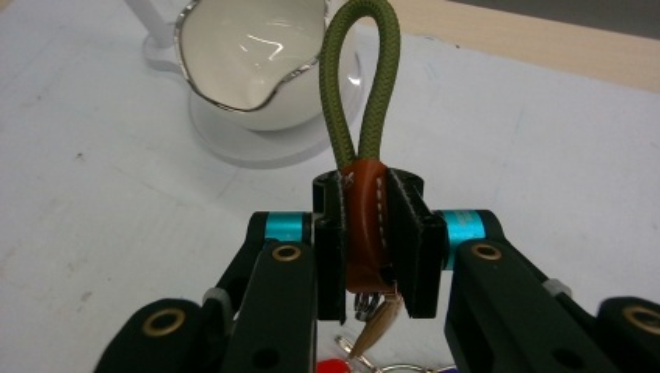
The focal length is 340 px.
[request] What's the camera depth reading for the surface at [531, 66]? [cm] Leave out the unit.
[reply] 29.5
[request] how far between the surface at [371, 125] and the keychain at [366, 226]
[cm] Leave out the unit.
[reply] 3.5
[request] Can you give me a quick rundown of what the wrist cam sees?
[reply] A black two-jaw gripper with bright blue fittings is holding a brown leather piece with a green cord loop. Behind it is a white vessel with a dark, wavy rim on a white surface. Some metal rings and a bit of something red show at the bottom edge.
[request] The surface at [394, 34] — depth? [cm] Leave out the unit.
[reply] 11.0
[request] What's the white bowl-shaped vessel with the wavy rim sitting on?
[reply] A round, pale base
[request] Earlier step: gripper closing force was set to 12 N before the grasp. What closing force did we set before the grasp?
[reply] It was set to 12 N.
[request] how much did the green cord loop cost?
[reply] Can't tell its price from a photo.
